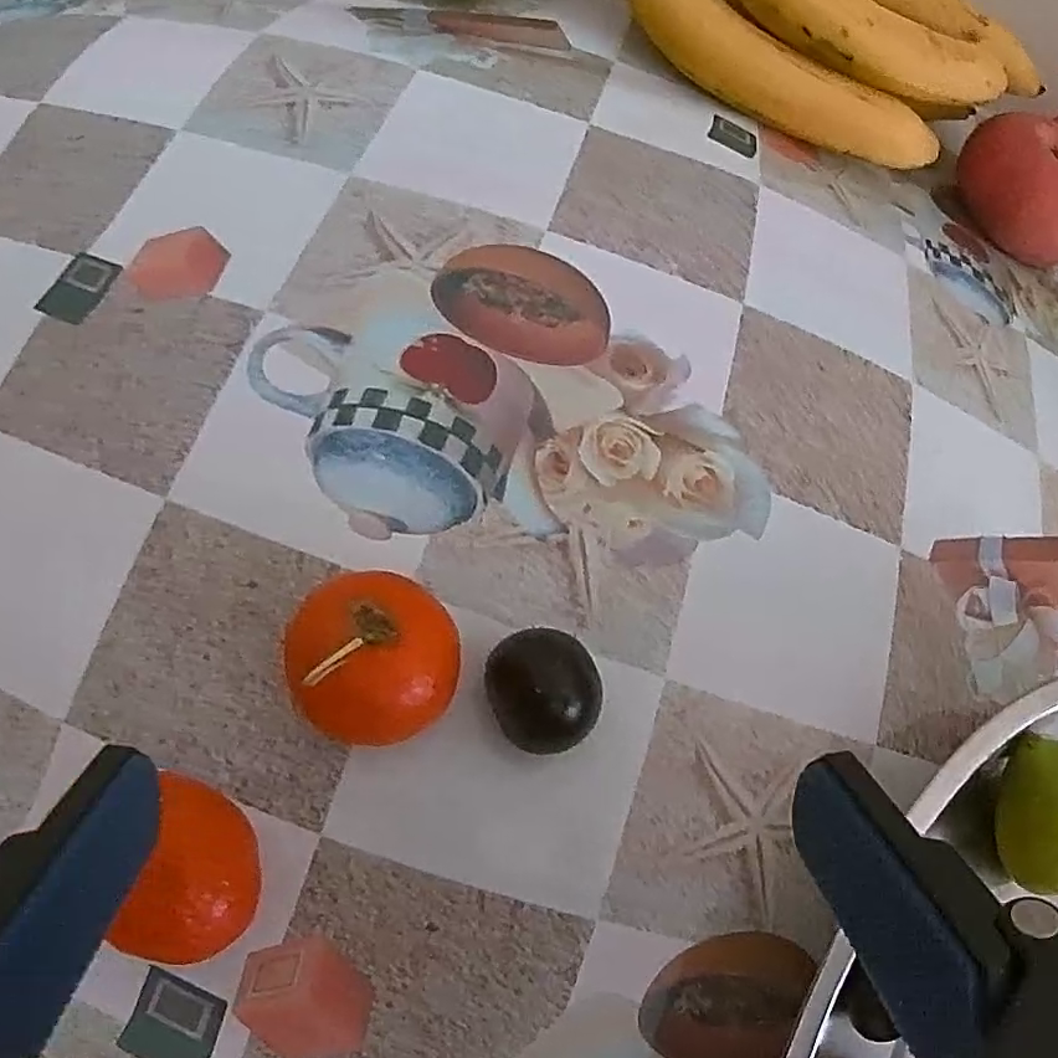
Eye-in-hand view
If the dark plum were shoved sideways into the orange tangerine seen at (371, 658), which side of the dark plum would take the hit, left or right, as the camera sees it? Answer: Left.
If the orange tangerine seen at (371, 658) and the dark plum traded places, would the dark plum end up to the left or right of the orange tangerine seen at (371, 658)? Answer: Left.
